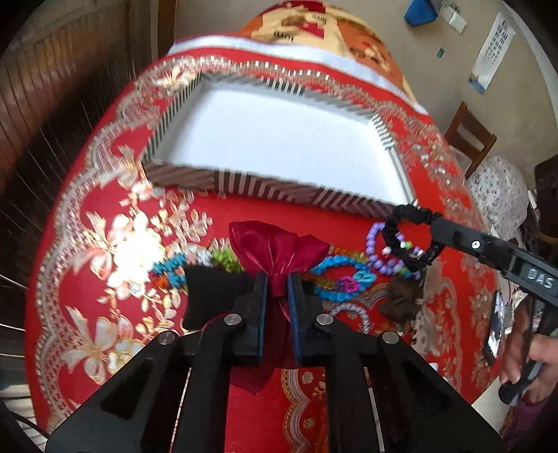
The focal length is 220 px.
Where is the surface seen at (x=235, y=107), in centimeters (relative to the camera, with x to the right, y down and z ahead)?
(-6.2, -18.6, 29.1)

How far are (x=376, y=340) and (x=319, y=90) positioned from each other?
428mm

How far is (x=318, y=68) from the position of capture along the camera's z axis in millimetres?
360

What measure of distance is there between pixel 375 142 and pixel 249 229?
31.4cm

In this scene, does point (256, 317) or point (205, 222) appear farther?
point (205, 222)

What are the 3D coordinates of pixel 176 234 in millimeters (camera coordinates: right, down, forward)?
(-94, 6, 187)

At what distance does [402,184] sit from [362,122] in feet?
0.553

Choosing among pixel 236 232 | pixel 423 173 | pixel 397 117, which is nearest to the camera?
pixel 236 232

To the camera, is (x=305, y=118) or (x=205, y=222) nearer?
(x=205, y=222)

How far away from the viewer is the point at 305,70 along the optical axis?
1.162 feet

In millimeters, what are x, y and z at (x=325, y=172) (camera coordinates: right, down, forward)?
(63, -72, 267)

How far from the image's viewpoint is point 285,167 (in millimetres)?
254

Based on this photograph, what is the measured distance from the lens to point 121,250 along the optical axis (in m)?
0.166

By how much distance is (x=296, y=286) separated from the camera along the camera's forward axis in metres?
0.100

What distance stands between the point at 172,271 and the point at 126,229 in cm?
6.8

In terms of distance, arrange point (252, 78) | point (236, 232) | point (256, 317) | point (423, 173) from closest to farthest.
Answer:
1. point (256, 317)
2. point (236, 232)
3. point (252, 78)
4. point (423, 173)

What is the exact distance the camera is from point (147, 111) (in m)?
0.256

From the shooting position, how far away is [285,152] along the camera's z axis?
0.875 ft

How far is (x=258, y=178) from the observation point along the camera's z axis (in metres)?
0.195

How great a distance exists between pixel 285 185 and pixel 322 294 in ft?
0.353

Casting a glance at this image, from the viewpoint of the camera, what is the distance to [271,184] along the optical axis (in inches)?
7.97

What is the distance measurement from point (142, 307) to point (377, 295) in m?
0.232

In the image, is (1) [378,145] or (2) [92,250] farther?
(1) [378,145]
